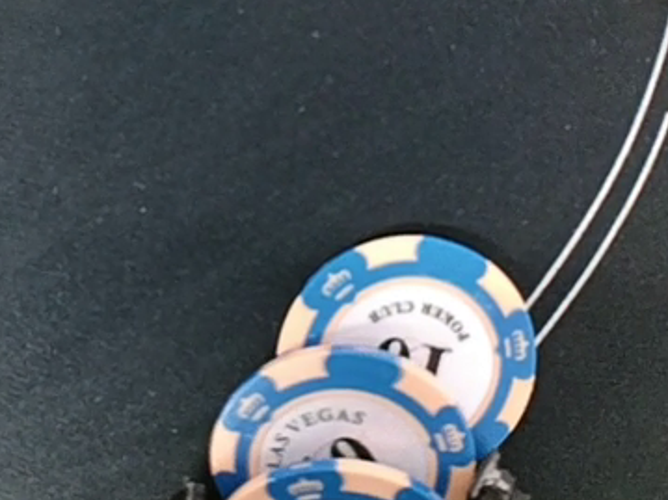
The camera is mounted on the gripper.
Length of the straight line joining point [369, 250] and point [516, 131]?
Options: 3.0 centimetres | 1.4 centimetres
3.0 centimetres

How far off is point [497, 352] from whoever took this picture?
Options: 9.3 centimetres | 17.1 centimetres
9.3 centimetres

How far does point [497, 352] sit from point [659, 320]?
3.1 centimetres

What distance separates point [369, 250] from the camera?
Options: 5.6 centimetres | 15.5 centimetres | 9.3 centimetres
9.3 centimetres

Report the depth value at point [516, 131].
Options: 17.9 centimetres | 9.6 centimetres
9.6 centimetres

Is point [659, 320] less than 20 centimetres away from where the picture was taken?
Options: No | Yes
Yes

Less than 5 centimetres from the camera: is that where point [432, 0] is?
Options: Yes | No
No

